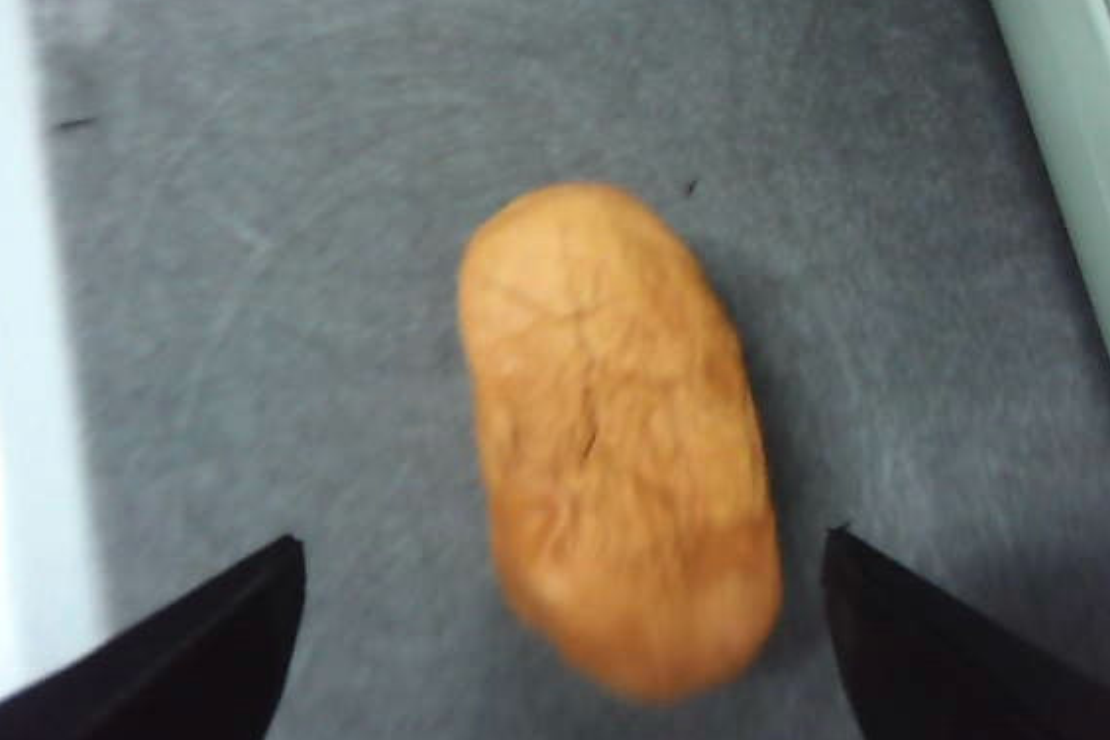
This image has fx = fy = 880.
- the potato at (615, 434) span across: 4.8 cm
